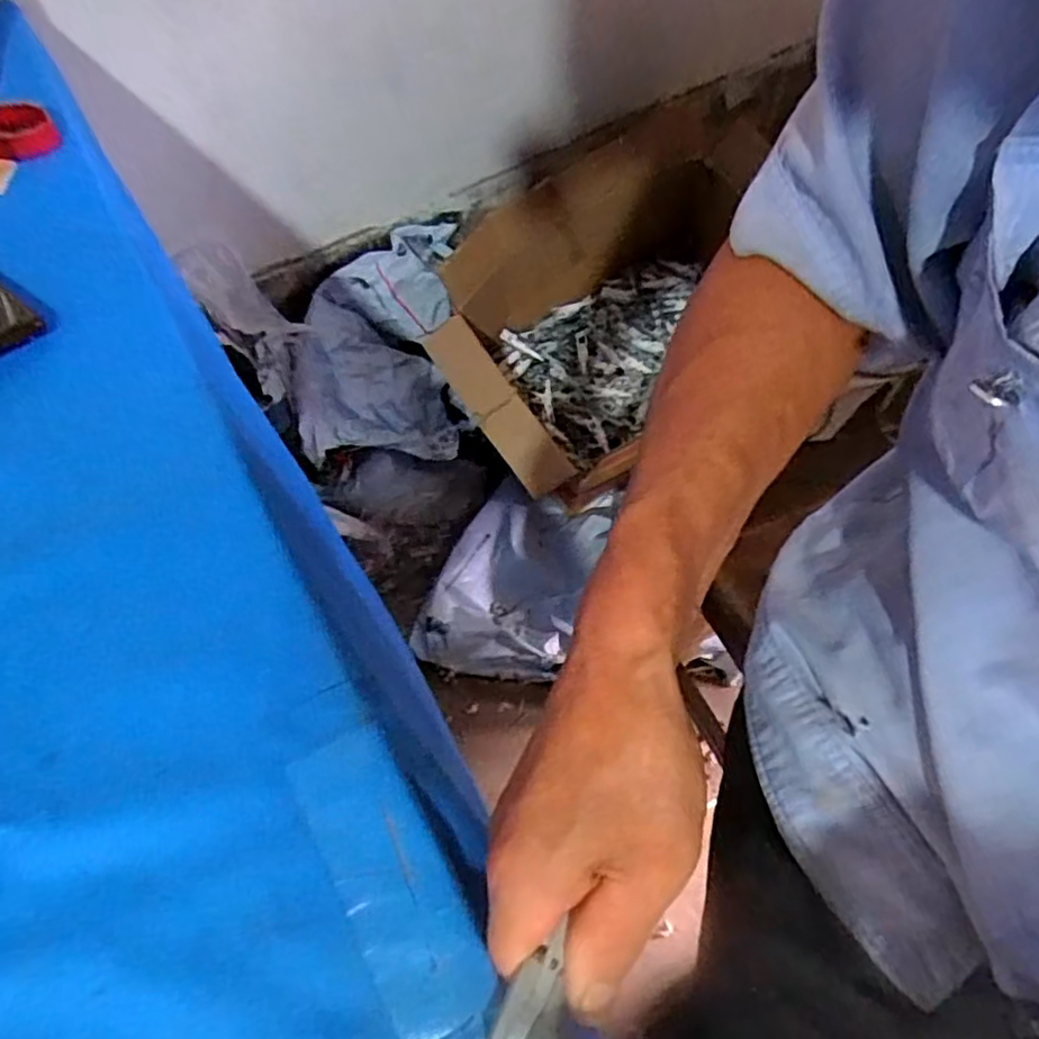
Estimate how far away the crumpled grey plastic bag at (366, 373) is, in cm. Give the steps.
Opposite edges: (324, 284), (324, 462)
Physical span ≈ 23.4 cm
Apparent span = 462 - 284 = 178 px
Focal length ≈ 710 px
Depth = focal length × physical span / apparent span = 710 × 23.4 / 178 = 93.3 cm
